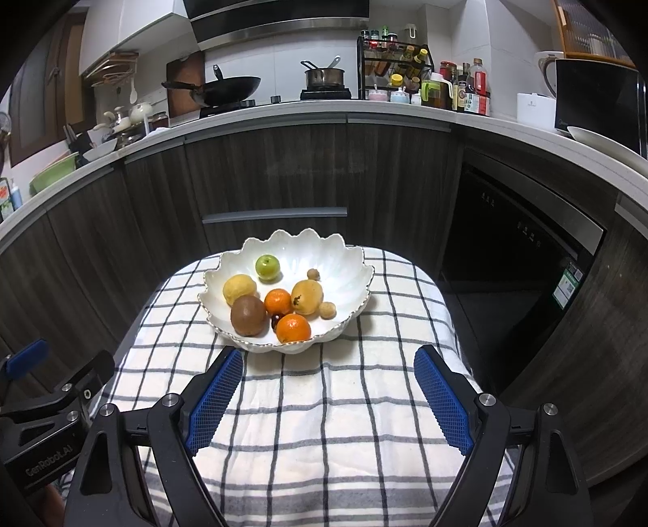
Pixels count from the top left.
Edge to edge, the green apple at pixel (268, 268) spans 1.8 inches.
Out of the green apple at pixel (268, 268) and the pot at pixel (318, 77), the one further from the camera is the pot.
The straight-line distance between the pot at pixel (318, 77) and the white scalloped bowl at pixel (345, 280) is 34.9 inches.
